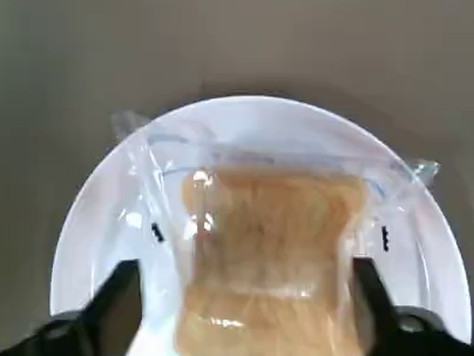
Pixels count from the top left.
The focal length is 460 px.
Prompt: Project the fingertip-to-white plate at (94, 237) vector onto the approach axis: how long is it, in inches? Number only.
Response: 2.4

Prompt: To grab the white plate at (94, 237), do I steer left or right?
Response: left

